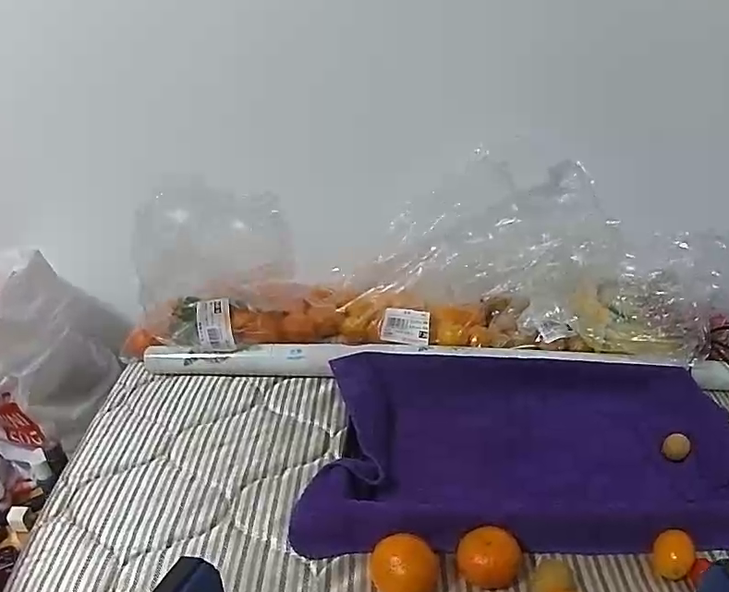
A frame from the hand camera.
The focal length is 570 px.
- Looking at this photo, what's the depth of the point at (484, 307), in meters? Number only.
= 0.633
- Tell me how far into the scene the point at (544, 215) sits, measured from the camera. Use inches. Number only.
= 24.6
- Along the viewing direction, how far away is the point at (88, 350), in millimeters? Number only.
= 655
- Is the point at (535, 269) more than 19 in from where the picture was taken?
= Yes.
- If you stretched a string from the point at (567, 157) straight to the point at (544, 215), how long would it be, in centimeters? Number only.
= 8.3
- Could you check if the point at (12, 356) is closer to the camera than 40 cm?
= No.
